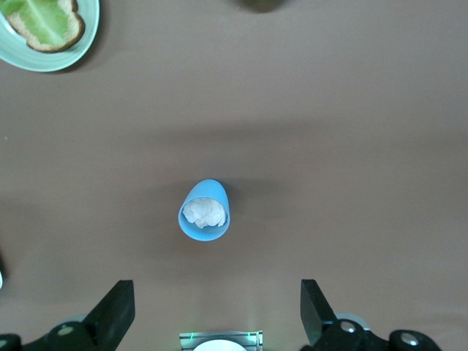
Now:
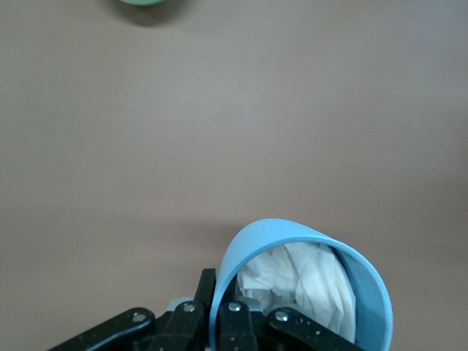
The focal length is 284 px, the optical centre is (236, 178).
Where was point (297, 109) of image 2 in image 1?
[403, 59]
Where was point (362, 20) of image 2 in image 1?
out of view
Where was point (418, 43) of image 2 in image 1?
out of view
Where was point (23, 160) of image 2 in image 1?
[188, 144]
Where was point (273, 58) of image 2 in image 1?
[381, 16]
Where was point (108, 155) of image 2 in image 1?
[252, 127]
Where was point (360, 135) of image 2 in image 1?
[458, 70]
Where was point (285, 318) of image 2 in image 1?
on the gripper
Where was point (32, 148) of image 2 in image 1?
[193, 133]
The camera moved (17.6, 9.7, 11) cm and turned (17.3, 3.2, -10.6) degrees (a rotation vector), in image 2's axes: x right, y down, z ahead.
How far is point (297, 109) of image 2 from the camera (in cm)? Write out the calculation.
Match in image 1: (403, 59)
Lens distortion: small
Corrected for the turn = (403, 59) rotated by (-17.3, -3.2, 10.6) degrees = (383, 180)
Parallax in x = 383 - 297 = 86 px
Pixels from centre = 383 - 236 = 147 px
Depth = (focal length · move right - pixels from centre · move ahead) / parallax = (284 · 17.6 - 147 · 11) / 86 = (4998.4 - 1617) / 86 = 3381.4 / 86 = 39.3 cm
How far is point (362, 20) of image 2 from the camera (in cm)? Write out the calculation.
Match in image 1: out of view, so can't triangulate
Depth ≈ 38.2 cm
